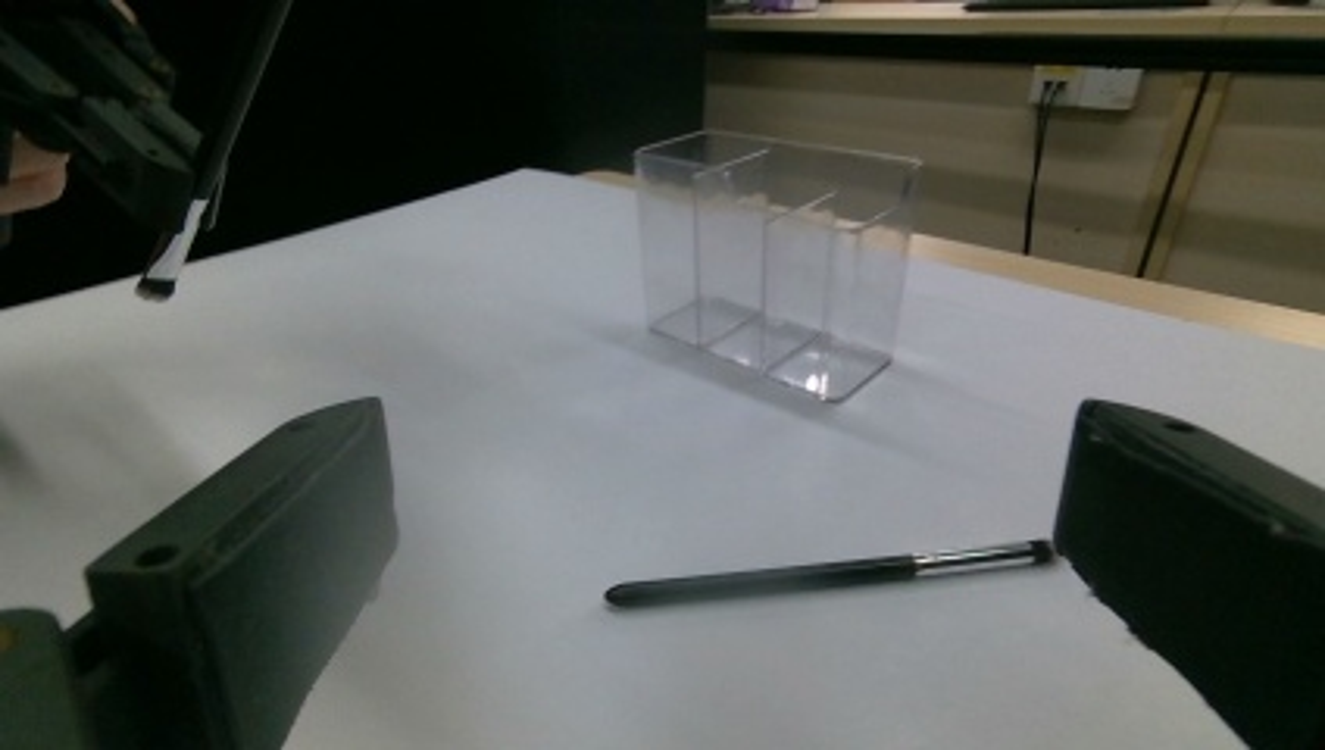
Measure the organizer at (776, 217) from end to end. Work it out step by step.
True size ≈ 13.3 cm
Opposite edges: (641, 247), (901, 284)
Size in the image = √((901 − 641)² + (284 − 247)²) = 263 px
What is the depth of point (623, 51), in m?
1.224
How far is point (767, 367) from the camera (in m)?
0.334
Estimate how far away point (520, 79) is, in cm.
106.5
